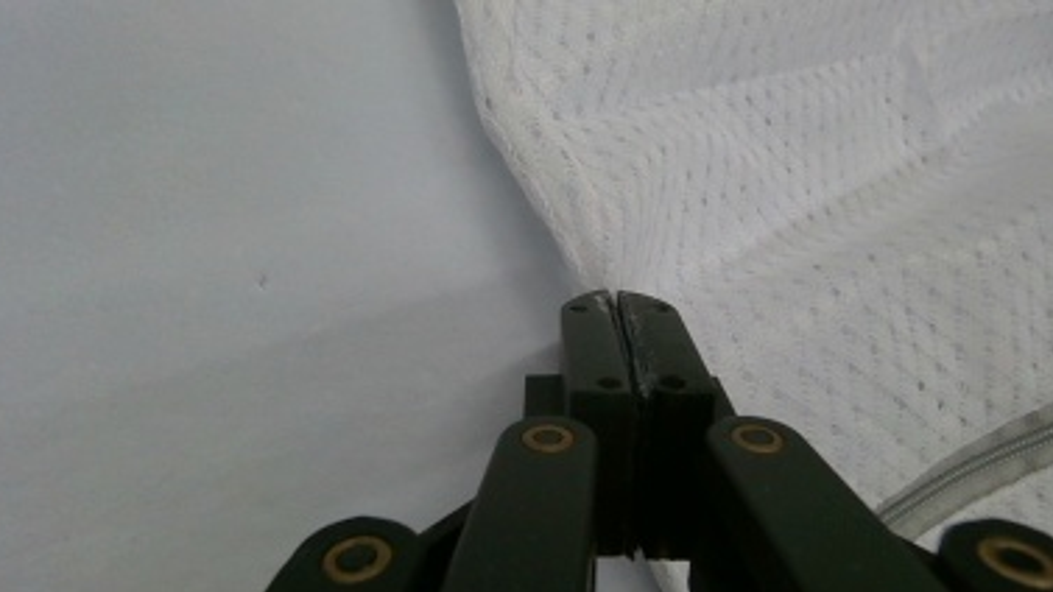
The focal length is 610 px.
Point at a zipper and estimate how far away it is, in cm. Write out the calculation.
Location: (1023, 442)
Endpoints: (1004, 425), (1027, 472)
Apparent span = sqrt((1027 - 1004)**2 + (472 - 425)**2) = 52 px
Real span ~ 1.4 cm
Depth = focal length * real span / apparent span = 610 * 1.4 / 52 = 16.4 cm
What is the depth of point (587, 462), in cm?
6.8
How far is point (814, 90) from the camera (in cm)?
16.8
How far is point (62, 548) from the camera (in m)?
0.09
